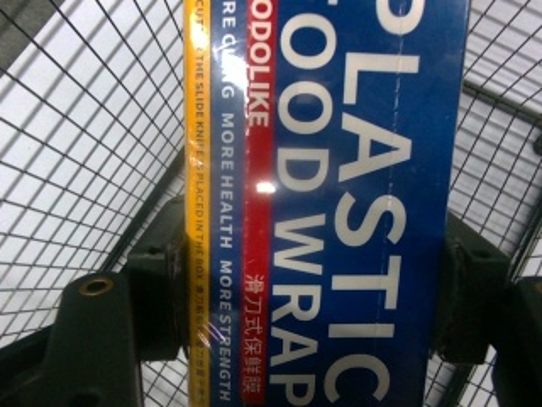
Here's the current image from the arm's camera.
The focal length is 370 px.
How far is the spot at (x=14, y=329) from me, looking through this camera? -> Depth: 0.178 m.
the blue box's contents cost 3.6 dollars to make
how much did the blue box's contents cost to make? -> 3.6 dollars
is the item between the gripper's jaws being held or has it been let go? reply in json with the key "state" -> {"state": "held"}
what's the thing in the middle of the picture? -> a box of plastic food wrap
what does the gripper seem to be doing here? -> picking up or placing a boxed item
